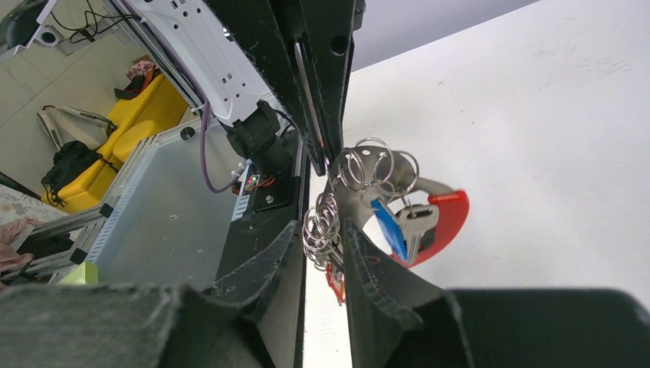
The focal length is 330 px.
From the blue tag seen at (391, 229), the jaws are off to the left as seen in the photo.
Best lateral move for the gripper to clear the small silver key seen at (418, 218): left.
